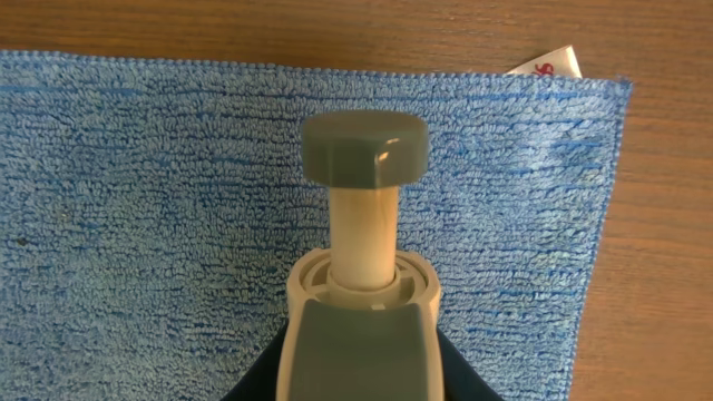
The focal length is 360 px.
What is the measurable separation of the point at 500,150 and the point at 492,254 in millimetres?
35

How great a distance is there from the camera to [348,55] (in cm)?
11.7

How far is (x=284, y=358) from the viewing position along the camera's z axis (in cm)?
7.4

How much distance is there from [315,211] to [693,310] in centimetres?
14.1

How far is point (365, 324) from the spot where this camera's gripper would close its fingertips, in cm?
2.0

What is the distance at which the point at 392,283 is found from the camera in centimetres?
8.6

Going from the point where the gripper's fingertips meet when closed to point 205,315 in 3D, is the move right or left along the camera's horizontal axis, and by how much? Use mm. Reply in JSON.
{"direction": "left", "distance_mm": 50}

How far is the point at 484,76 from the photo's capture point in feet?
0.374

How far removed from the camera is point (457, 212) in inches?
4.74

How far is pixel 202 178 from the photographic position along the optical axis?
0.119m

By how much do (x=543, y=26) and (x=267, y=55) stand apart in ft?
0.298

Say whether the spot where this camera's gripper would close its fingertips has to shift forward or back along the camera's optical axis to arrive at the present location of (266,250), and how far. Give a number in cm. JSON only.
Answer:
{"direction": "forward", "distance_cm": 2.6}

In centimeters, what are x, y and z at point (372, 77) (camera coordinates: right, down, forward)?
(0.8, -4.0, 11.6)

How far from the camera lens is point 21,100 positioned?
0.115m

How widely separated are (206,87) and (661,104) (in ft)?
0.497

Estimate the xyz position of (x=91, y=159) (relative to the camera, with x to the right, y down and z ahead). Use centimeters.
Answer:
(-8.4, -1.4, 11.8)

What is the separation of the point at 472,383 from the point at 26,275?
145 millimetres

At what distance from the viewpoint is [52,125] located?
11.6cm

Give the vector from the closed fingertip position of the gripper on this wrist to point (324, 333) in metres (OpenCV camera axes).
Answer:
(-0.005, -0.008, -0.019)

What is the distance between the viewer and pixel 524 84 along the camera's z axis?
0.112 meters

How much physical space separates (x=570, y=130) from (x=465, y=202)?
0.040 metres

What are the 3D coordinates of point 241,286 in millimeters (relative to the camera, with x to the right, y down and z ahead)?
(-37, 29, 123)
